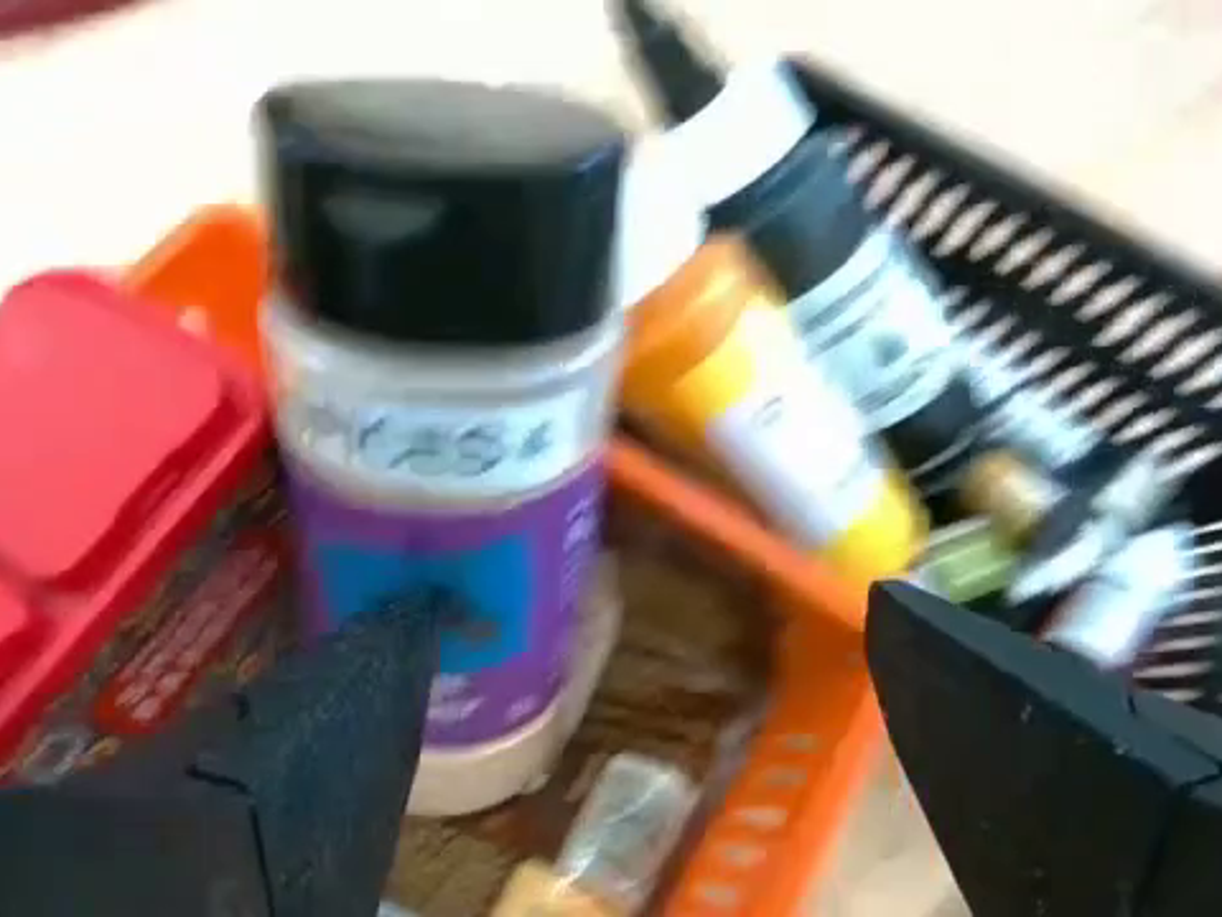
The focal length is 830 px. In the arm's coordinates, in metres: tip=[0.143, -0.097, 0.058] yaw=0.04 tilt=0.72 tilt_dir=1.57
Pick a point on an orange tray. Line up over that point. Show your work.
Orange tray: pixel (770, 762)
Where the gripper would land: (626, 646)
Error right in the image ≈ 0.021 m
Error up in the image ≈ -0.019 m
Image right, in the arm's axes = (cos(yaw), sin(yaw)) = (cos(0.04), sin(0.04)) = (0.999, 0.040)
Image up, in the arm's axes = (-sin(yaw), cos(yaw)) = (-0.040, 0.999)
Move = error right × image right + error up × image up = 0.021 × (0.999, 0.040) + (-0.019) × (-0.040, 0.999) = (0.022, -0.018) m
Target = tip + move = (0.143, -0.097) + (0.022, -0.018) = (0.165, -0.115) m
Length of the move = √(0.022² + (-0.018)²) = 0.028 m
Lined up before moving (within 0.02 m)? 0.028 ≥ 0.02, so no
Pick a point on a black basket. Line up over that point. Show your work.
Black basket: pixel (1174, 459)
Where the gripper would land: (626, 646)
Error right in the image ≈ 0.117 m
Error up in the image ≈ 0.040 m
Image right, in the arm's axes = (cos(yaw), sin(yaw)) = (cos(0.04), sin(0.04)) = (0.999, 0.040)
Image up, in the arm's axes = (-sin(yaw), cos(yaw)) = (-0.040, 0.999)
Move = error right × image right + error up × image up = 0.117 × (0.999, 0.040) + 0.040 × (-0.040, 0.999) = (0.115, 0.045) m
Target = tip + move = (0.143, -0.097) + (0.115, 0.045) = (0.258, -0.052) m
Length of the move = √(0.115² + 0.045²) = 0.123 m
Lined up before moving (within 0.02 m)? 0.123 ≥ 0.02, so no
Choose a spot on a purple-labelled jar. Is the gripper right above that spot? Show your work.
Purple-labelled jar: pixel (441, 436)
Where the gripper would land: (626, 646)
Error right in the image ≈ -0.025 m
Error up in the image ≈ 0.013 m
Image right, in the arm's axes = (cos(yaw), sin(yaw)) = (cos(0.04), sin(0.04)) = (0.999, 0.040)
Image up, in the arm's axes = (-sin(yaw), cos(yaw)) = (-0.040, 0.999)
Move = error right × image right + error up × image up = -0.025 × (0.999, 0.040) + 0.013 × (-0.040, 0.999) = (-0.025, 0.012) m
Target = tip + move = (0.143, -0.097) + (-0.025, 0.012) = (0.118, -0.085) m
Length of the move = √((-0.025)² + 0.012²) = 0.028 m
Lined up (within 0.02 m)? 0.028 ≥ 0.02, so no
